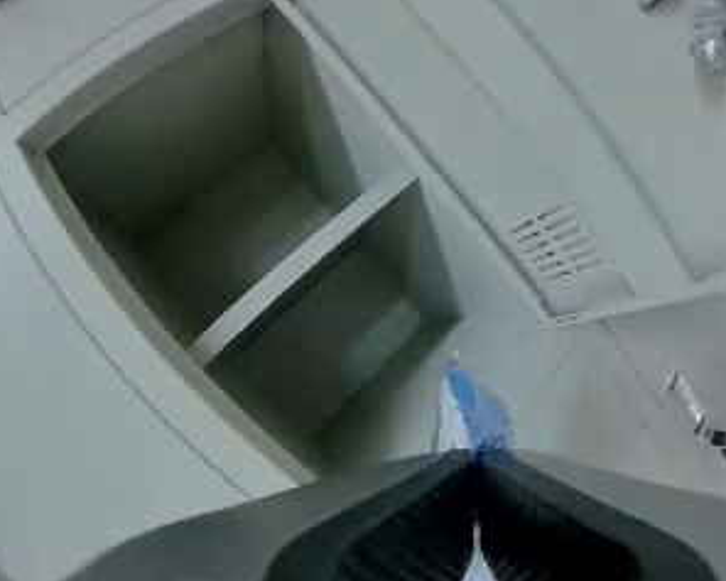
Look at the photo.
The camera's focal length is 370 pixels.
estimated 3D distance, the open locker near <266, 236> to the spot at <651, 415>: 641 mm
d(the spot at <570, 344>, the spot at <236, 11>): 437 mm
front-most of the spot at <153, 493>, the open locker near <266, 236>: The spot at <153, 493>
